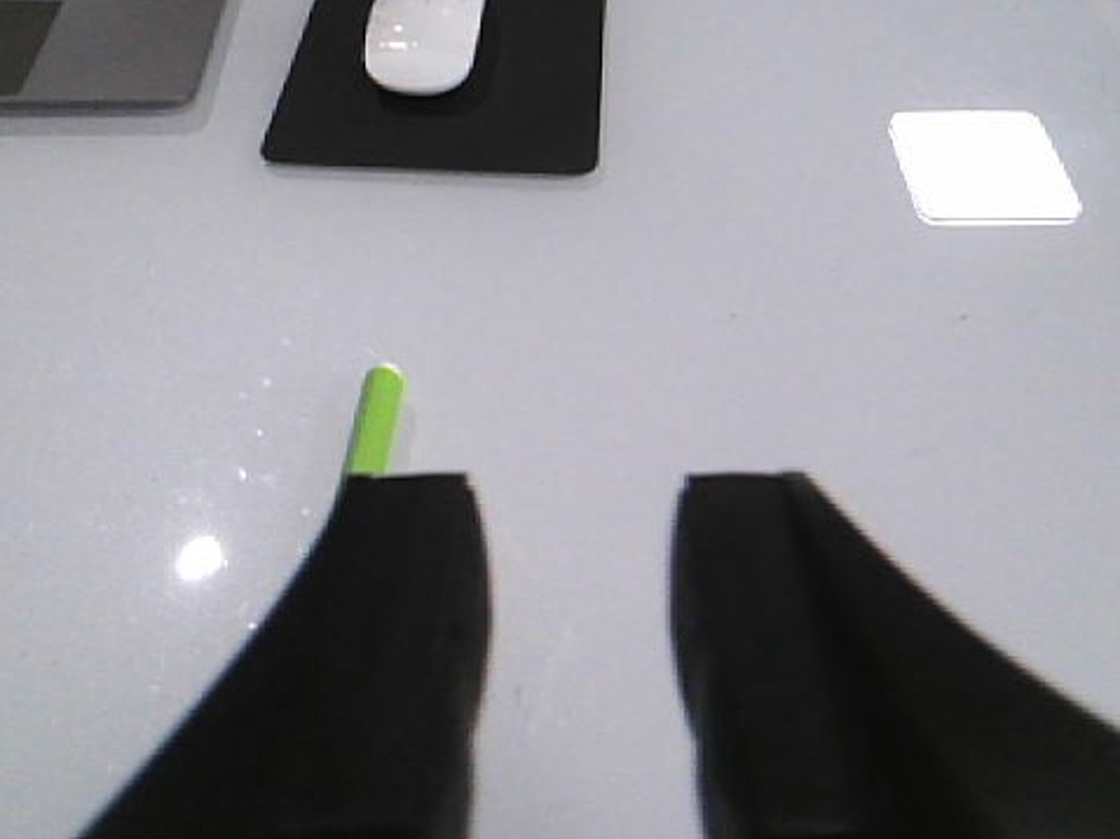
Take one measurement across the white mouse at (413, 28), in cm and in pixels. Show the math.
Real size ≈ 5.7 cm
Opposite edges: (369, 21), (475, 39)
Size in the image = sqrt((475 - 369)^2 + (39 - 21)^2) = 108 px
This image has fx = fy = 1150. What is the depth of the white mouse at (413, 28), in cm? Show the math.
Distance from the camera = focal length * real size / size in the image = 1150 * 5.7 / 108 = 60.7 cm
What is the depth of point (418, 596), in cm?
9.6
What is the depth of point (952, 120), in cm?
58.7
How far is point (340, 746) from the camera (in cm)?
7.8
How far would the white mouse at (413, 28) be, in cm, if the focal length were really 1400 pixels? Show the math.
Distance from the camera = focal length * real size / size in the image = 1400 * 5.7 / 108 = 73.9 cm
